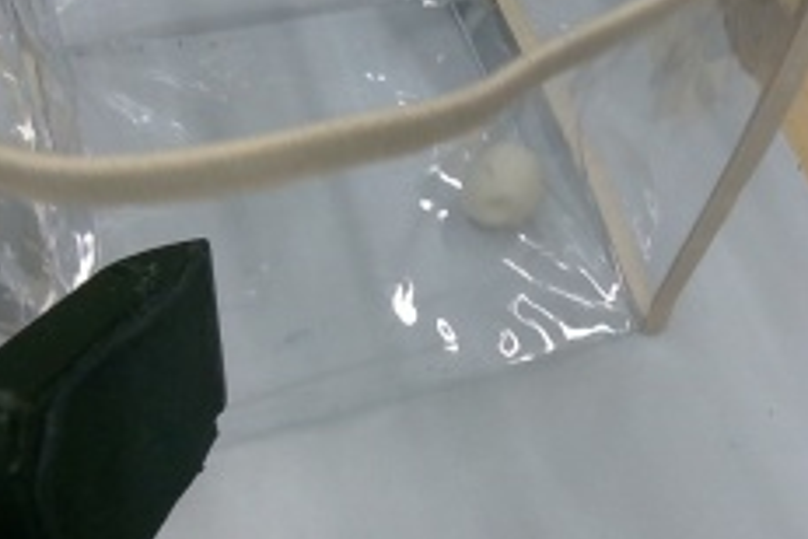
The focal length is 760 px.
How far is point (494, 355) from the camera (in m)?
0.332
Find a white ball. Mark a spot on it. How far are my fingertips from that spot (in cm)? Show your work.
Where the fingertips would meet: pixel (551, 288), depth ≈ 11.2 cm
White ball: pixel (501, 187), depth ≈ 37.1 cm
Forward = object depth - fingertip depth = 37.1 - 11.2 = 25.9 cm
Right of the fingertips ≈ -0.3 cm
Down from the fingertips ≈ -3.0 cm
Distance = √(forward² + right² + down²) = √(25.9² + (-0.3)² + (-3.0)²) = 26.1 cm
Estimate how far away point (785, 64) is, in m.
0.223
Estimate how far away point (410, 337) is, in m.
0.328
